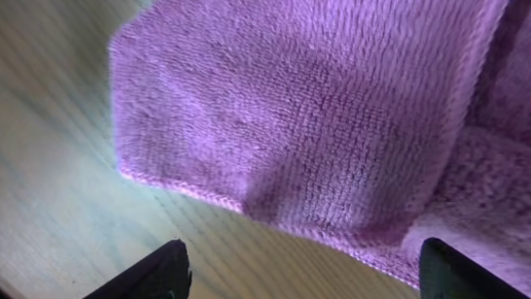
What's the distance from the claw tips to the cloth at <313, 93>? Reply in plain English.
From the fingertips, the distance to the cloth at <313, 93> comes to 5.2 cm.
